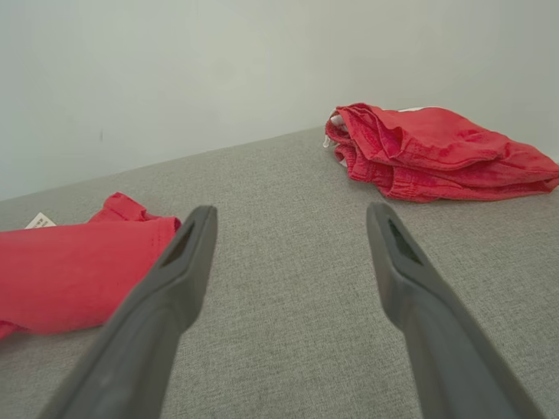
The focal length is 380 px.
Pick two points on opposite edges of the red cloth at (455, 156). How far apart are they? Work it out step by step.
True span ≈ 18.1 cm
Opposite edges: (335, 150), (552, 161)
Span in the image = √((552 - 335)² + (161 - 150)²) = 217 px
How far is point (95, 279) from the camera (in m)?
0.232
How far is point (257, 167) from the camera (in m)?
0.401
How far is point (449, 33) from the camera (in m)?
0.647
